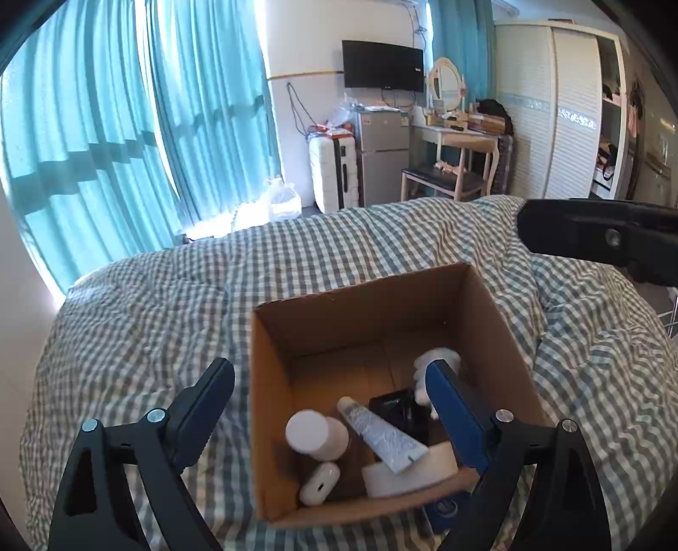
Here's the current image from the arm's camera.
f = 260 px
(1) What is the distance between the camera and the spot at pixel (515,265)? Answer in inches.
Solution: About 15.6 in from the camera.
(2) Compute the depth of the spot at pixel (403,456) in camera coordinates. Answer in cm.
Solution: Roughly 15.7 cm from the viewpoint.
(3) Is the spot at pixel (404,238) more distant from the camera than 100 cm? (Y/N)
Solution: N
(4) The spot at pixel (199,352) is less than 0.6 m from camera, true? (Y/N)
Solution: Y
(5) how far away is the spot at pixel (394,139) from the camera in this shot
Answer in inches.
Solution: 68.4 in, roughly.
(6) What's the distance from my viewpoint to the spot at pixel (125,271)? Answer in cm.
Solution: Depth: 46.0 cm.
